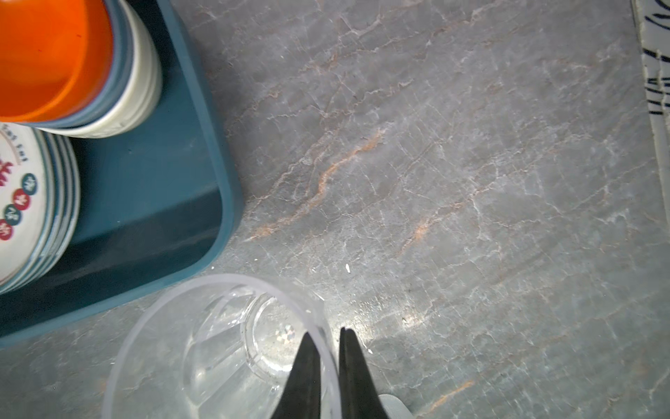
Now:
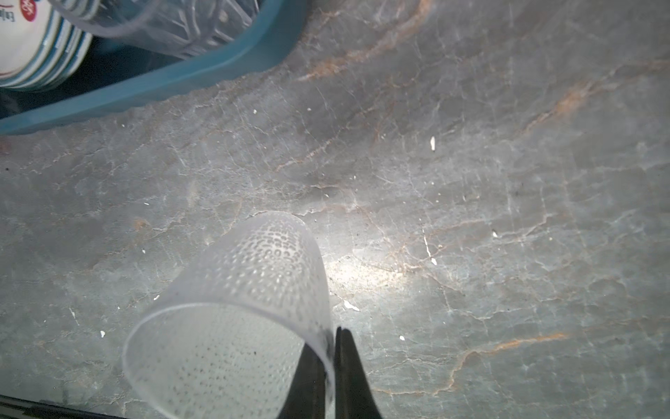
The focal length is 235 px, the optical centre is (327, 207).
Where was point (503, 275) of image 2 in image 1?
[419, 348]
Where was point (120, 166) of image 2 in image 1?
[85, 334]
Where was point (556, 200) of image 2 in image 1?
[434, 290]
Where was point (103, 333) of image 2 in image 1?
out of view
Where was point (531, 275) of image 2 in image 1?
[436, 344]
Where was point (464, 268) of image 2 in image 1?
[392, 351]
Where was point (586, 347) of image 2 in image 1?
[487, 386]
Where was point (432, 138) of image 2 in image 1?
[347, 265]
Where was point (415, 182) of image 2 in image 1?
[342, 296]
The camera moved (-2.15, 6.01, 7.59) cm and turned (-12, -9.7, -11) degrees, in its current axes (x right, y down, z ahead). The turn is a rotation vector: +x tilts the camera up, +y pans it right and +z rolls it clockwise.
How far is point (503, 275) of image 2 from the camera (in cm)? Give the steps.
Same point in image 1: (419, 348)
Lens distortion: small, but non-square pixels can throw off triangulation
Depth ≈ 18.7 cm
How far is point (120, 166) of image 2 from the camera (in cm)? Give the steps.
Same point in image 1: (85, 334)
Lens distortion: small, but non-square pixels can throw off triangulation
Depth ≈ 23.6 cm
